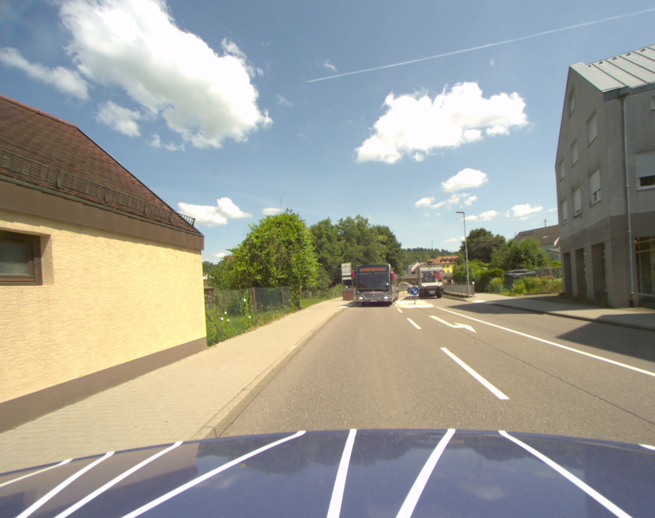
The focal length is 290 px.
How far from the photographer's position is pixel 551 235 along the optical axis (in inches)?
2418

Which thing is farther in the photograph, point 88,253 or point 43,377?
point 88,253

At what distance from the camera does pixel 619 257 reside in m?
10.5

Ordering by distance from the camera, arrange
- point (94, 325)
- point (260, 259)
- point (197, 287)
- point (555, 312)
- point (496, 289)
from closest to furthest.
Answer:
point (94, 325) < point (197, 287) < point (555, 312) < point (260, 259) < point (496, 289)

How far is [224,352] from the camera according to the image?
7008mm

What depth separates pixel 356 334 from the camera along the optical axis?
30.9ft

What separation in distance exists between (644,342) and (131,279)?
11.3 metres

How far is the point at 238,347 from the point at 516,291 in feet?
74.0

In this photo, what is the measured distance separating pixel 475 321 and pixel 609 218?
263 inches

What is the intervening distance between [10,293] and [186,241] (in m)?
3.02

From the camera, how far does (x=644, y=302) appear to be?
39.5 ft

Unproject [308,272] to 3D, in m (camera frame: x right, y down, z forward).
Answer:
(-1.04, 0.85, 17.37)

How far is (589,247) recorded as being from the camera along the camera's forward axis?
43.6 ft

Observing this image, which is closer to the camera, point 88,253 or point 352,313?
point 88,253

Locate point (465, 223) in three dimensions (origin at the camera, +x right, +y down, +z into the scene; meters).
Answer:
(12.56, -3.17, 25.54)

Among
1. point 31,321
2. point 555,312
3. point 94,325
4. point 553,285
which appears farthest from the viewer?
point 553,285

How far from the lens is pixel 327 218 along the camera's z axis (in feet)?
181

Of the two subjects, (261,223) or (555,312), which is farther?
(261,223)

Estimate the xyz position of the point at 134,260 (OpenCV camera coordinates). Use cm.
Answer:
(-311, 5, 509)

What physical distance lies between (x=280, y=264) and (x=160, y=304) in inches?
422

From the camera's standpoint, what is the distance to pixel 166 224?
6.55 m

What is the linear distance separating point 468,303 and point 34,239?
22293 mm

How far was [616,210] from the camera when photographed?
10.7 metres
